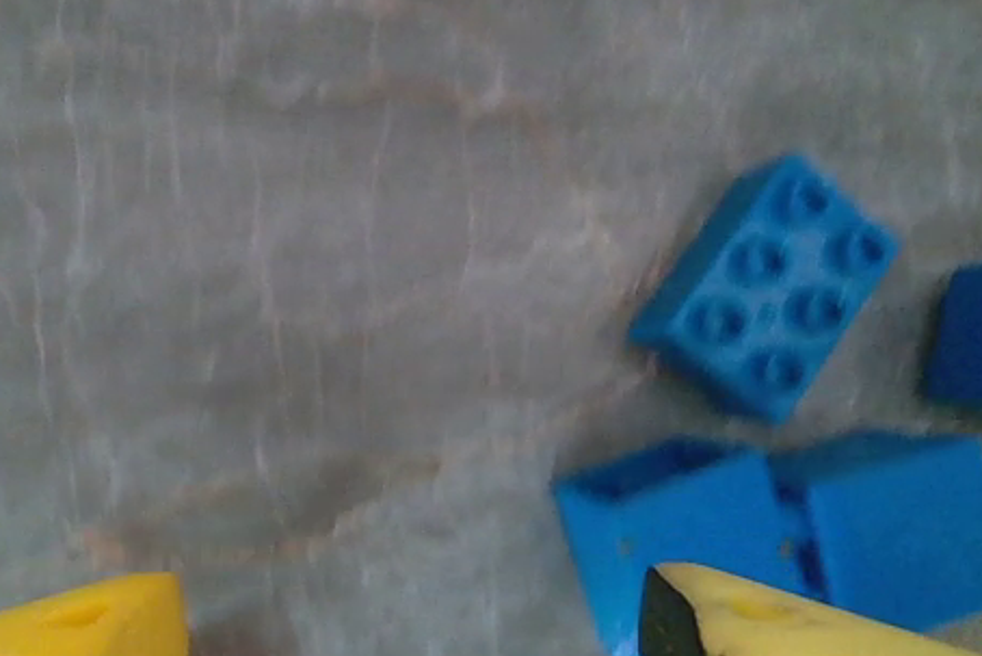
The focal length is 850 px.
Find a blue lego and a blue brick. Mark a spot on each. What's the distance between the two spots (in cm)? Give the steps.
Blue lego: pixel (753, 310), depth ≈ 17.2 cm
Blue brick: pixel (903, 542), depth ≈ 15.9 cm
Gap across the image ≈ 4.9 cm
Depth gap = 17.2 - 15.9 = 1.3 cm
Distance = √(gap across the image² + depth gap²) = √(4.9² + 1.3²) = 5.1 cm
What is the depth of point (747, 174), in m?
0.190
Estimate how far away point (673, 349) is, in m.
0.175
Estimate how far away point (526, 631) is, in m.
0.178
